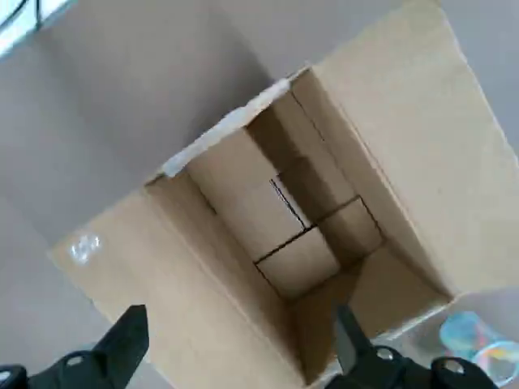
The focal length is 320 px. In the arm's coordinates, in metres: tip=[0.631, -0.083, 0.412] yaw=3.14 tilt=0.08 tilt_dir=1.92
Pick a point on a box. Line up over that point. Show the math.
Box: pixel (395, 107)
Spot straight below the gripper: (249, 183)
Offset right in the picture: about 0.152 m
Offset up in the picture: about 0.109 m
Picture right, in the arm's axes = (cos(yaw), sin(yaw)) = (cos(3.14), sin(3.14)) = (-1.000, 0.002)
Picture up, in the arm's axes = (-sin(yaw), cos(yaw)) = (-0.002, -1.000)
Move = offset right * picture right + offset up * picture up = 0.152 * (-1.000, 0.002) + 0.109 * (-0.002, -1.000) = (-0.152, -0.109) m
Target = tip + move = (0.631, -0.083) + (-0.152, -0.109) = (0.479, -0.192) m
Distance to move = sqrt((-0.152)^2 + (-0.109)^2) = 0.187 m
Lined up already (within 0.02 m)? 0.187 >= 0.02, so no
